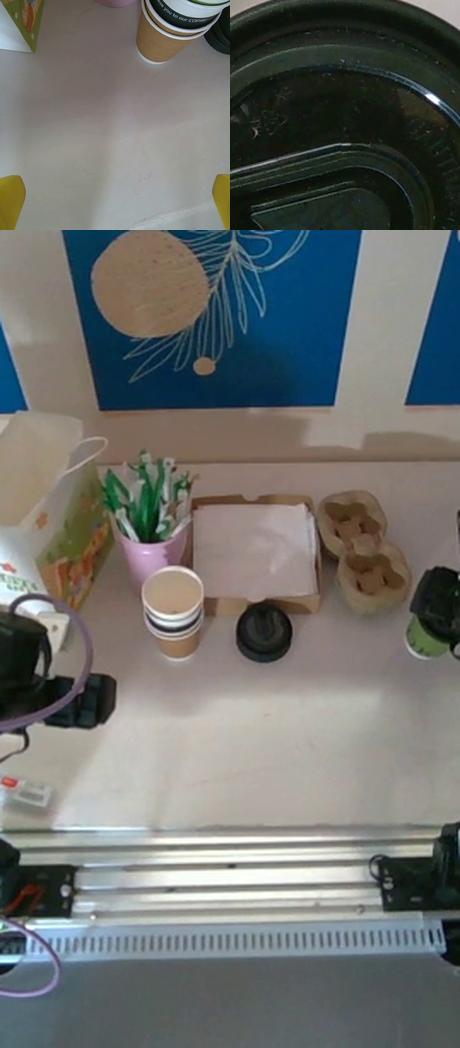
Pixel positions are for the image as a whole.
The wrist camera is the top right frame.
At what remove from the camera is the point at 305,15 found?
0.090m

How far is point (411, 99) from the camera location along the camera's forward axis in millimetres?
83

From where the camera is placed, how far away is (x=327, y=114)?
0.083 metres

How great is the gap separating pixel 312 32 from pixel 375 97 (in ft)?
0.059

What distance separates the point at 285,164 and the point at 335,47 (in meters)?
0.024

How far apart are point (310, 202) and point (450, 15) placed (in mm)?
201

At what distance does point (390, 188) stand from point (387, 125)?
0.040ft

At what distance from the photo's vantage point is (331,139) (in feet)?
0.277

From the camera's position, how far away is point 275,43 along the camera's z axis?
83 millimetres

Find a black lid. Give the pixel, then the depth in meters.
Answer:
(333, 155), 0.084 meters

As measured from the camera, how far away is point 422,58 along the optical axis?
84mm

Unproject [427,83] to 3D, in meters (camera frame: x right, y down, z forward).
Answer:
(0.015, -0.006, 0.080)

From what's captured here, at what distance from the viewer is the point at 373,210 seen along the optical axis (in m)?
0.087

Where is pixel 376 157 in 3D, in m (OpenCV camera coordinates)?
(0.006, 0.008, 0.084)

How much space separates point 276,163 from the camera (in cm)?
8.5
